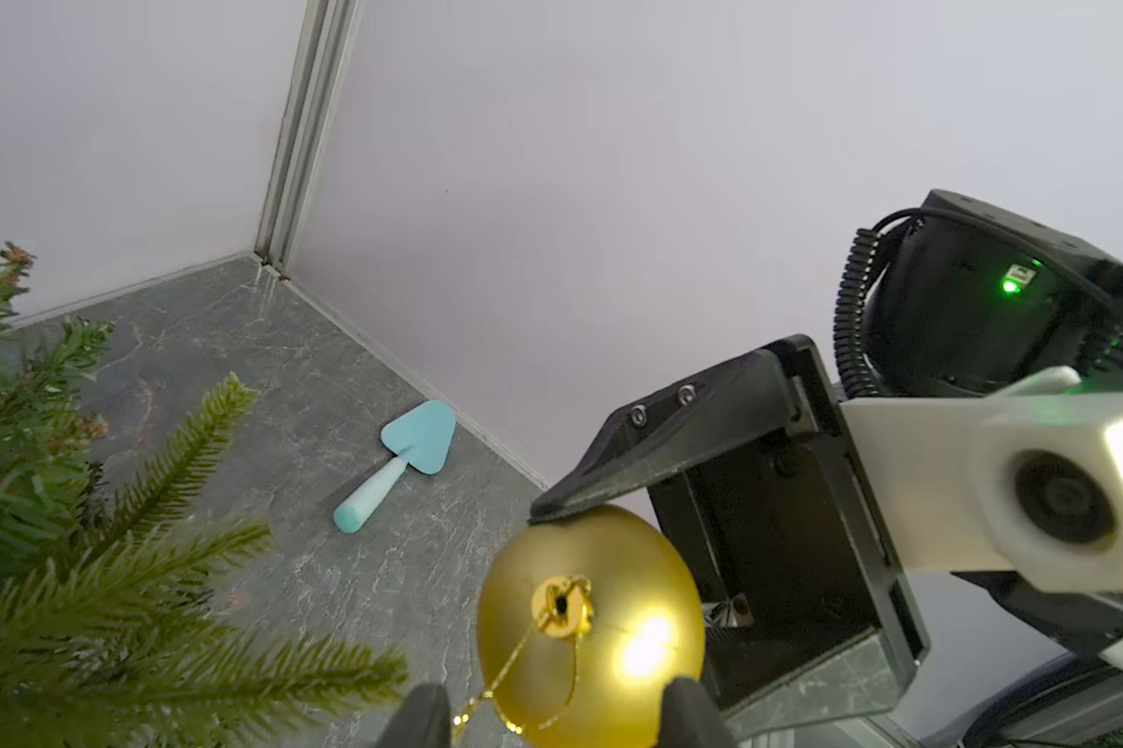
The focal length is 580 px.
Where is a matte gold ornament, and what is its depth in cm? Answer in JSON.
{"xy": [590, 610], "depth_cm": 12.4}
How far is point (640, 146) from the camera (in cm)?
55.5
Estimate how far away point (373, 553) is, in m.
0.523
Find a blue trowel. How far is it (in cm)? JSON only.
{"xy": [416, 437], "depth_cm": 62.8}
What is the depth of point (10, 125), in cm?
43.7
